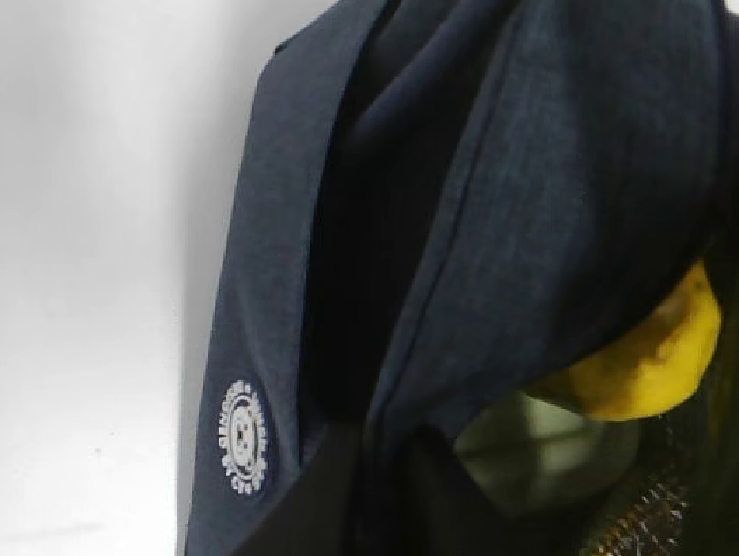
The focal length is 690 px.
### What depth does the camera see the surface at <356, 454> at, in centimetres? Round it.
That's 11 cm.

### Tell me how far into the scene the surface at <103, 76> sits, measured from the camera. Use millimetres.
The depth is 286 mm.

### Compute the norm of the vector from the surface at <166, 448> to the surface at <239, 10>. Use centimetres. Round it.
roughly 19 cm

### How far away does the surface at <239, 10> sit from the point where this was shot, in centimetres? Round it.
31 cm.

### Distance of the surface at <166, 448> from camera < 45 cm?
Yep.

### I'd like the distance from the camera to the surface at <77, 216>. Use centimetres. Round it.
Close to 28 cm.

